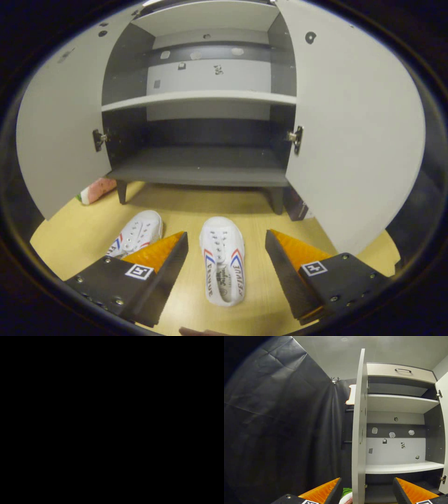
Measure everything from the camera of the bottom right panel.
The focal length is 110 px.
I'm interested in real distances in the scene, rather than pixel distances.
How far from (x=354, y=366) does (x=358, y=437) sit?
1.530 meters

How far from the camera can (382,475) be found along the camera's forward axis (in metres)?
0.575

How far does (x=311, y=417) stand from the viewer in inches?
32.86

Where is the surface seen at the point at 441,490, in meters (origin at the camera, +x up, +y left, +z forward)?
(-0.425, -0.525, 0.187)

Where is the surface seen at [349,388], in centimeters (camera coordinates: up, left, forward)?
(42.3, -13.6, 115.2)

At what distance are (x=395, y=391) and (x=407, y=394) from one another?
0.105 m

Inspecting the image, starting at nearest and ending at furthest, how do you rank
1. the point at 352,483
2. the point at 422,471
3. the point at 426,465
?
1. the point at 352,483
2. the point at 426,465
3. the point at 422,471

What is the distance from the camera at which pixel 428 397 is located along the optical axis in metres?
0.501

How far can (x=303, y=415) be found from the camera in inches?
29.32

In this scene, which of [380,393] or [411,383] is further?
[380,393]

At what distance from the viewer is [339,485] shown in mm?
117

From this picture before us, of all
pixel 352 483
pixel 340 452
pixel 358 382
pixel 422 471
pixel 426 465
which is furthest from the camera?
pixel 340 452

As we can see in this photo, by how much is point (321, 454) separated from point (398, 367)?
0.970 metres

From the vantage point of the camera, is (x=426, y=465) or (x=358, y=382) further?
(x=426, y=465)

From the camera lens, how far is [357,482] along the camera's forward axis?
0.185 metres

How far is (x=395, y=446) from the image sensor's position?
0.612 meters

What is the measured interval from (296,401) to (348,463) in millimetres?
743

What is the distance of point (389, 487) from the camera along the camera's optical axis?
0.481 meters

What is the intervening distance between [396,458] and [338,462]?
548 mm

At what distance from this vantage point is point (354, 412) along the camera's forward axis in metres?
0.242

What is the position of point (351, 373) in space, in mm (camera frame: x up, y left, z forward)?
(759, -173, 1342)

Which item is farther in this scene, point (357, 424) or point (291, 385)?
point (291, 385)

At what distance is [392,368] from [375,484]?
92.6 cm
